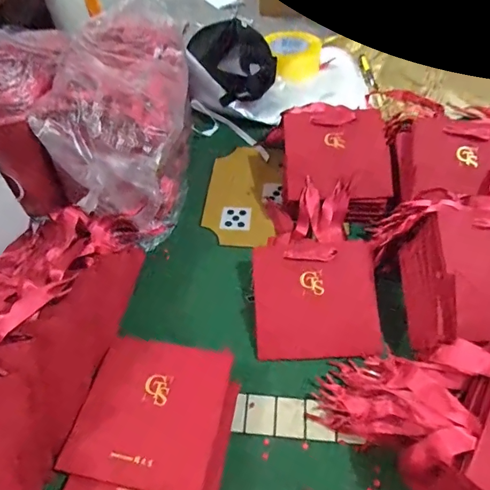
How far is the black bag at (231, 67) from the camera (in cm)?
75.4
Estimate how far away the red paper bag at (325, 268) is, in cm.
51.3
